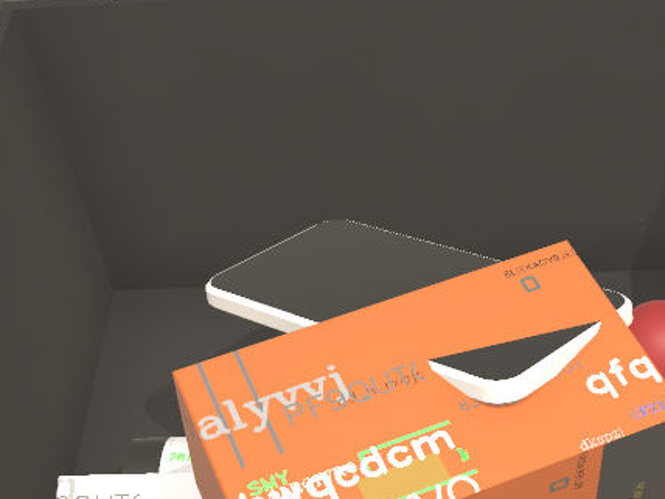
### What's the distance between the box at [418, 465] and the spot at pixel [274, 10], in mm? Roughly is fine. Use a full sentence.
The Euclidean distance from the box at [418, 465] to the spot at pixel [274, 10] measures 231 mm.

### Distance of the box at [418, 465] from the lens, in mm? Roughly is fine. Use a full sentence.
The box at [418, 465] appears at a camera distance of 422 mm.

### distance from camera to the spot at pixel [508, 97], in mm? Roughly is fine. Use a full sentence.
Along the camera's viewing axis, the spot at pixel [508, 97] is 610 mm out.

### More than 1000 mm between the camera and the spot at pixel [104, 328]?
No.

### In this picture, how far from the camera is the spot at pixel [240, 148], in mm? Roughly is fine. Use a full sentence.
The spot at pixel [240, 148] has a depth from the camera of 642 mm.

